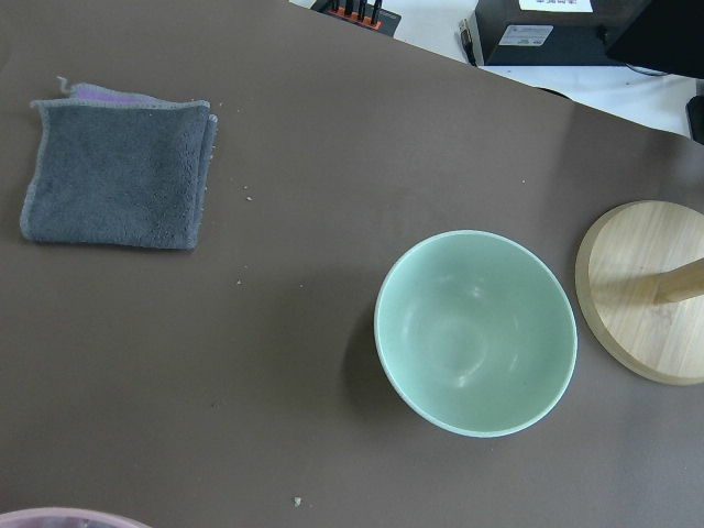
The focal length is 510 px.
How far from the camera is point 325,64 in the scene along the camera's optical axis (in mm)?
443

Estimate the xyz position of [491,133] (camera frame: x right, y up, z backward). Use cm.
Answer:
(11.9, 11.1, -43.9)

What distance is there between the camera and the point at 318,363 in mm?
368

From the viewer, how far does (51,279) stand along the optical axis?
366 millimetres

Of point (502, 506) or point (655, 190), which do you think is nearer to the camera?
point (502, 506)

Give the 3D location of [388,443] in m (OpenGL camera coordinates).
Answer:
(0.025, -0.127, -0.357)

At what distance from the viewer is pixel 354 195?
410mm

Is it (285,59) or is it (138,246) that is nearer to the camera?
(138,246)

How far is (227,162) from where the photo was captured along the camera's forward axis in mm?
406

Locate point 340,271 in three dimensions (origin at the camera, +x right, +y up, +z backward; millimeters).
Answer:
(-10, -7, -390)

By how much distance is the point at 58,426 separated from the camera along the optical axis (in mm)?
339

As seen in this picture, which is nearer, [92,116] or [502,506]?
[502,506]

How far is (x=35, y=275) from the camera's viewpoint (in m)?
0.366

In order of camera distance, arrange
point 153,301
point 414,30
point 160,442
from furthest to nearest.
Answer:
point 414,30, point 153,301, point 160,442

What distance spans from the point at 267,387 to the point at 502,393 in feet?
0.533

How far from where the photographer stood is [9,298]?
35.9 cm

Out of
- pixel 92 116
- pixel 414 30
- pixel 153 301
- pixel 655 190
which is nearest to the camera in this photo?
pixel 153 301

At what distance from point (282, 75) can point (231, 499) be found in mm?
333

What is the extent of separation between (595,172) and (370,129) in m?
0.198

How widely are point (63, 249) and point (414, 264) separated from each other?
25.6 centimetres

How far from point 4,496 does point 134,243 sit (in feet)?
0.598

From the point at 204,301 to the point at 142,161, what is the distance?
0.393 feet

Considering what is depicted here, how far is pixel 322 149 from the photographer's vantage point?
1.373 ft
